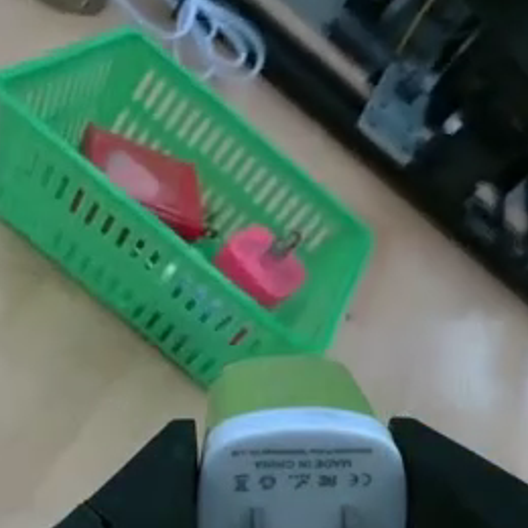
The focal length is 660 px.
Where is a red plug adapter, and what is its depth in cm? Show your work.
Position in the image: (157, 177)
Edge pixels: (93, 126), (204, 215)
Span in pixels = √((204 − 93)² + (215 − 126)²) = 142 px
Actual span ≈ 6.3 cm
Distance = focal length × actual span / span in pixels = 660 × 6.3 / 142 = 29.3 cm
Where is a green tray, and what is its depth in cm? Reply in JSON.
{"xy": [108, 84], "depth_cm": 30.6}
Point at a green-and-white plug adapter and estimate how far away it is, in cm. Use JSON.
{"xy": [301, 496], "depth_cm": 9.2}
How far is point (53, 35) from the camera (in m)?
0.373
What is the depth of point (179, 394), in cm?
26.7
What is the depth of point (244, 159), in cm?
31.6
